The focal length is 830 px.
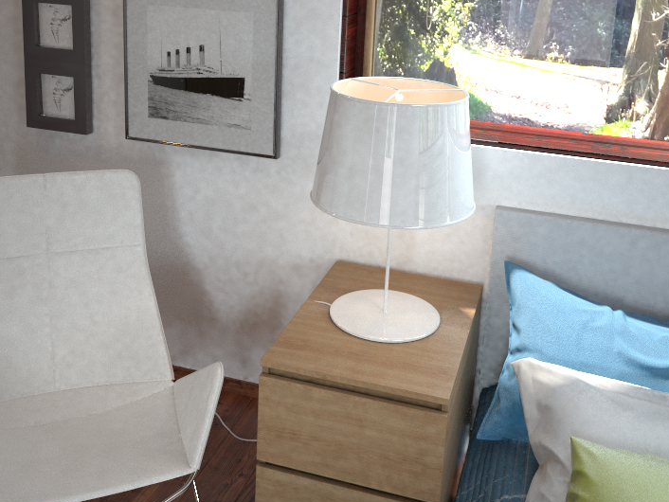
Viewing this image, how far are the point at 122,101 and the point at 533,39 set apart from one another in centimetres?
126

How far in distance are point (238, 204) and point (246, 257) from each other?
0.17 m

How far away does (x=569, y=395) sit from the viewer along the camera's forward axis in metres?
1.91

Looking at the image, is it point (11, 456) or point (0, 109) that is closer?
point (11, 456)

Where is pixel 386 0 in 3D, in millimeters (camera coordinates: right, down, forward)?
(152, -722, 2325)

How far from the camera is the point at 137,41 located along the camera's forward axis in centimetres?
240

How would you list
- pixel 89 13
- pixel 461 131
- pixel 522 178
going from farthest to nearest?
1. pixel 89 13
2. pixel 522 178
3. pixel 461 131

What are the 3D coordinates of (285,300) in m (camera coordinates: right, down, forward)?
(-0.15, 0.15, 2.61)

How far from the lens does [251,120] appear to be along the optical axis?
2.40 metres

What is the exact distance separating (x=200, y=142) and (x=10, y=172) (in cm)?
74

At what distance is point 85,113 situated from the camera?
8.33 ft

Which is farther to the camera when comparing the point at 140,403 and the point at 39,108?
the point at 39,108

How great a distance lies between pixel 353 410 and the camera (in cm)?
191

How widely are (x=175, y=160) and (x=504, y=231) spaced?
1015mm

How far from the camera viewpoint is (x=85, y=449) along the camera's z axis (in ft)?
6.51

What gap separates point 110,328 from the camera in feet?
7.40

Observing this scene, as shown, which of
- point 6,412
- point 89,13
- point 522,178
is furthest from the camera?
point 89,13

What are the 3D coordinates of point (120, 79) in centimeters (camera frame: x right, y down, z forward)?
(-66, -53, 251)

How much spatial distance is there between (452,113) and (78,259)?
1088mm

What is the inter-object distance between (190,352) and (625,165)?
1.47 meters

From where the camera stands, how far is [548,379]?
1973 mm

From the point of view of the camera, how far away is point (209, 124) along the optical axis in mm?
2440
